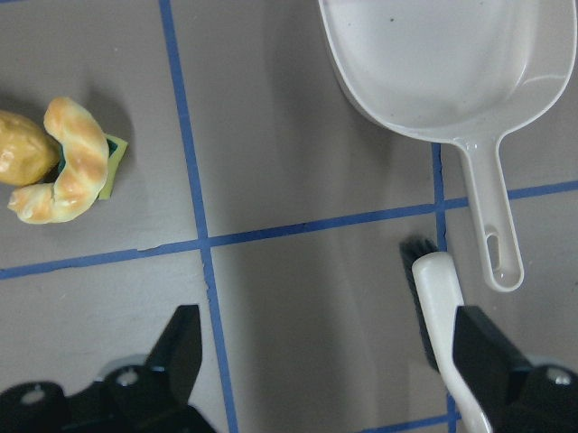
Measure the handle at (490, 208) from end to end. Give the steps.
Real size ≈ 12.7 cm
Edges: (479, 140), (505, 291)
Apparent size = √((505 − 479)² + (291 − 140)²) = 153 px
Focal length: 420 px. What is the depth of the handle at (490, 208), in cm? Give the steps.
Depth = focal length × real size ÷ apparent size = 420 × 12.7 ÷ 153 = 34.9 cm
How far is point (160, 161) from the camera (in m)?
0.397
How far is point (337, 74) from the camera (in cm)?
38.7
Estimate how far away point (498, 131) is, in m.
0.357
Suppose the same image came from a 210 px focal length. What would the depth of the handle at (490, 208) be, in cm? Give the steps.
Depth = focal length × real size ÷ apparent size = 210 × 12.7 ÷ 153 = 17.4 cm
